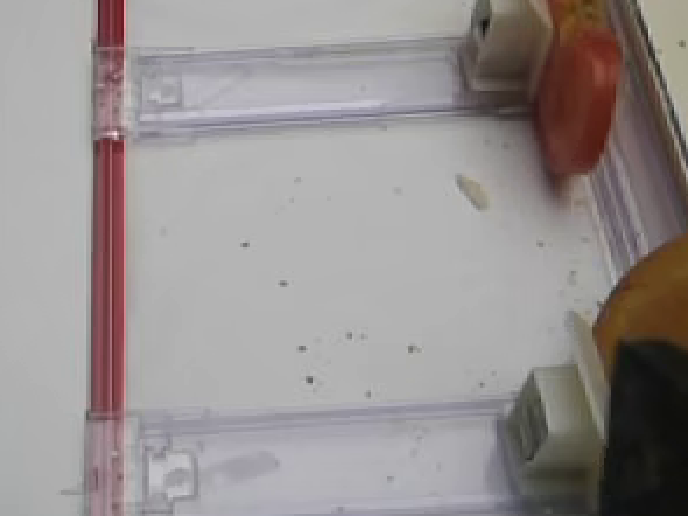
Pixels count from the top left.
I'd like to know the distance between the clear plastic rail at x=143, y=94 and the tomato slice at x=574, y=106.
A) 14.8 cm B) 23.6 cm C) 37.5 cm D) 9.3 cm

A)

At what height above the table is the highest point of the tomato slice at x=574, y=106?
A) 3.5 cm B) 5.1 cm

B)

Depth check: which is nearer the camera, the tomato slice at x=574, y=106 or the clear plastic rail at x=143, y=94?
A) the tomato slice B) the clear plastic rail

A)

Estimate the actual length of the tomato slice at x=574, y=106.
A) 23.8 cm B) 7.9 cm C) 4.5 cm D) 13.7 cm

C)

